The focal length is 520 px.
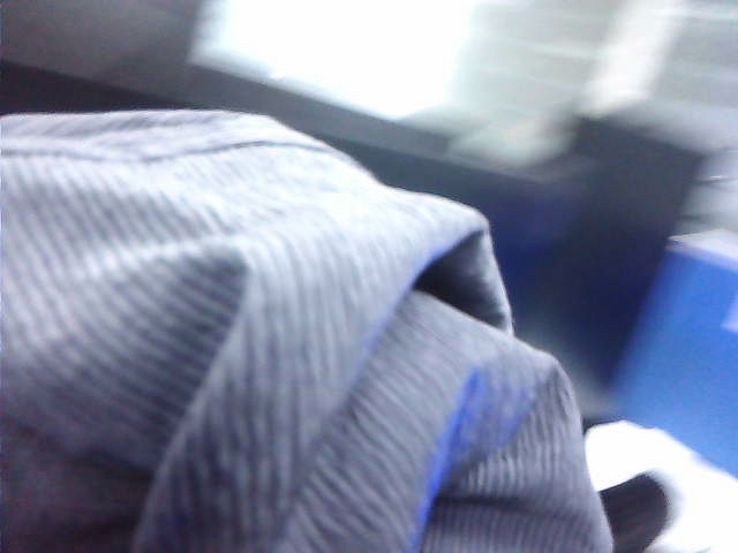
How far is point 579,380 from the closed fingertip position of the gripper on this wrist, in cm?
72.3

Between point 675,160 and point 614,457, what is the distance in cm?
41.6

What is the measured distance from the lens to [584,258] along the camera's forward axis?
2.102ft

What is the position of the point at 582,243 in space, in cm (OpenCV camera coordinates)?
(24.5, -4.1, 63.0)

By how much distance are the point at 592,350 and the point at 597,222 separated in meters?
0.199

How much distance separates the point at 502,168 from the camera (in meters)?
0.512

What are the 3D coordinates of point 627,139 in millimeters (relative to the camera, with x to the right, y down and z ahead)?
(294, -163, 621)

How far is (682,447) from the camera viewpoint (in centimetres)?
78.1

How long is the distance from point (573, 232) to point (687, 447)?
41.4cm

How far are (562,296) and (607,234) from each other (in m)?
0.096

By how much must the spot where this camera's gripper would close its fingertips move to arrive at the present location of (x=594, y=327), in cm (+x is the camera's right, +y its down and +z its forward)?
(30.2, 3.0, 61.9)

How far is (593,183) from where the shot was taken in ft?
1.992

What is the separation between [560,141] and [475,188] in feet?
0.681

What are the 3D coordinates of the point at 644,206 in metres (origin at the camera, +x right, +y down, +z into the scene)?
(0.339, -0.091, 0.672)

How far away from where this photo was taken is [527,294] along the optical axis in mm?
606

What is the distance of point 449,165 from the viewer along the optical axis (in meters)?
0.470

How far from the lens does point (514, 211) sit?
21.16 inches

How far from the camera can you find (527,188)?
540 mm

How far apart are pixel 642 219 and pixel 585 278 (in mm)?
115

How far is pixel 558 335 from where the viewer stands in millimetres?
676
